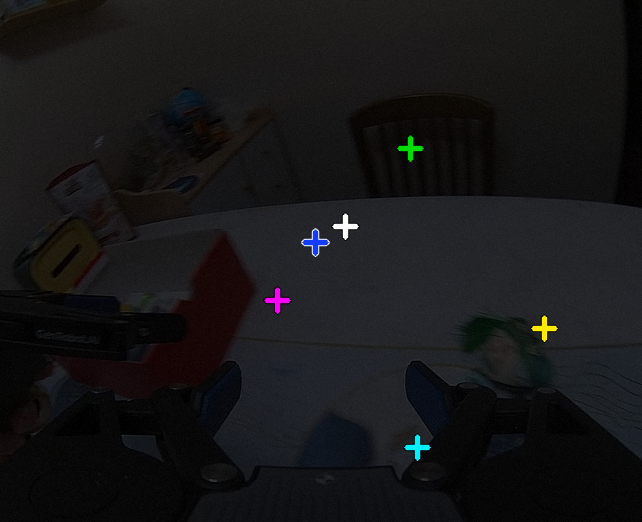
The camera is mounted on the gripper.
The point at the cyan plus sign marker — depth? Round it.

28 cm

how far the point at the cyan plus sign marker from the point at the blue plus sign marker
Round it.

36 cm

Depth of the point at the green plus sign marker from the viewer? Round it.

110 cm

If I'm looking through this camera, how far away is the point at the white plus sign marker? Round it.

57 cm

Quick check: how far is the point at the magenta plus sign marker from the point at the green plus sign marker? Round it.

83 cm

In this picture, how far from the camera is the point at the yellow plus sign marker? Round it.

33 cm

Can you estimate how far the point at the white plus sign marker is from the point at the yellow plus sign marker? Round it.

34 cm

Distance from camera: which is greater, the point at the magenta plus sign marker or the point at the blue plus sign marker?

the point at the blue plus sign marker

